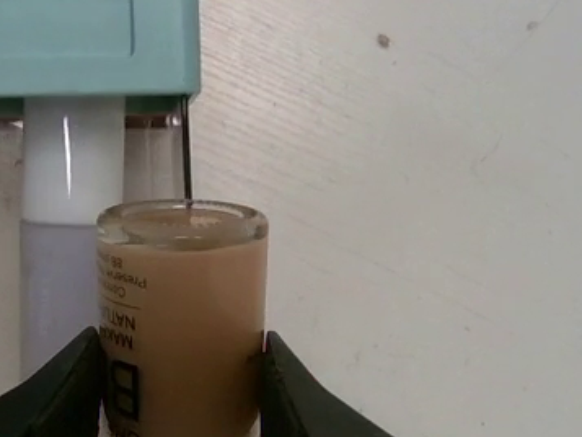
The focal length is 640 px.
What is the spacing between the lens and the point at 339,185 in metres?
0.313

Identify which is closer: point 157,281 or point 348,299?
point 157,281

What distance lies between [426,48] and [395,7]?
24 millimetres

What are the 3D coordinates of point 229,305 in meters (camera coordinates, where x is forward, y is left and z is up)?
(0.127, 0.013, -0.018)

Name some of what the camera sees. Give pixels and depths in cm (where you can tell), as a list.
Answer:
- silver-lilac tube (70, 224)
- tan foundation bottle (181, 274): 12.1 cm

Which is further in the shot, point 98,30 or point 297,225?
point 297,225

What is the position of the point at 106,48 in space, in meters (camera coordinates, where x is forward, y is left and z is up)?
(0.146, 0.042, 0.039)

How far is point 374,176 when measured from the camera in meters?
0.317

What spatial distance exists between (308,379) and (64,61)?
90 mm

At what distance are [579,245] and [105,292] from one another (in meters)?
0.286

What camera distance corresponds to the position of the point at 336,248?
31.6cm

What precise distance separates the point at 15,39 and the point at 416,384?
10.27 inches

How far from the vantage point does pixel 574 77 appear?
13.25 inches

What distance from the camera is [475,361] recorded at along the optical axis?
0.338 metres

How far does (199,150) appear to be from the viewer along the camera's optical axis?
0.296 metres

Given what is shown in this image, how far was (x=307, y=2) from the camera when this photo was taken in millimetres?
303

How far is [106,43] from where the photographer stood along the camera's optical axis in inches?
5.74
